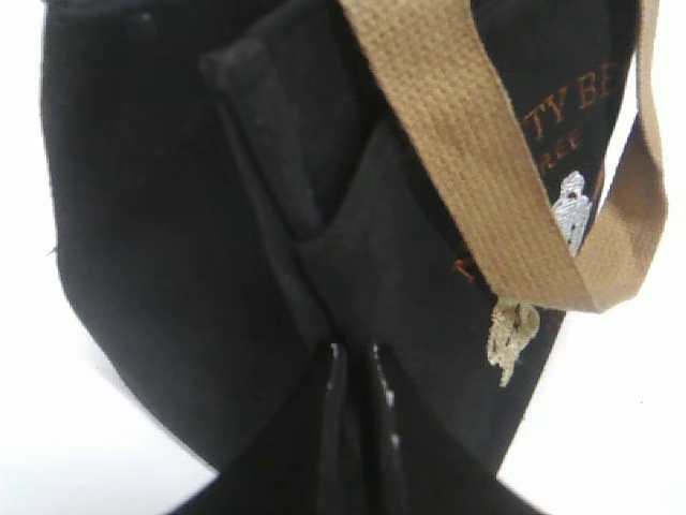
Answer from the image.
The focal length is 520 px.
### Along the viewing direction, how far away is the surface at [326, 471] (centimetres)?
7.1

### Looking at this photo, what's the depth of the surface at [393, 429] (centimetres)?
8.2

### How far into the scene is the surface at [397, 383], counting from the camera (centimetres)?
9.7

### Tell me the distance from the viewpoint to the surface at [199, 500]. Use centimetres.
6.3

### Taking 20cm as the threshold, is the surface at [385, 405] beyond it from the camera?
nope

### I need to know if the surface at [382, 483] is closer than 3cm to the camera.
nope

